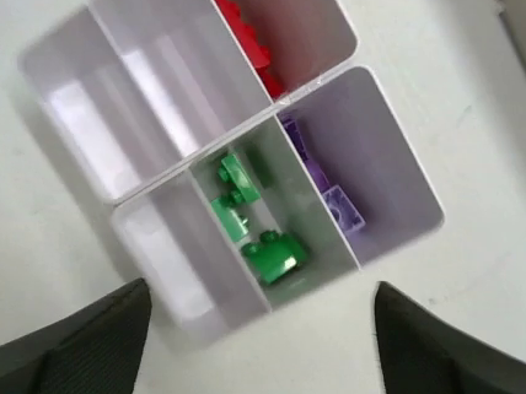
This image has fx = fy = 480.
Operator: Say right or left: where is the containers at (151, 60) relative to the gripper jaws in the photo?
Robot: left
Operator: Does a 47 centimeters forward stroke of the gripper leave the fingertips short of the containers at (151, 60)? Reply YES or NO.
Robot: NO
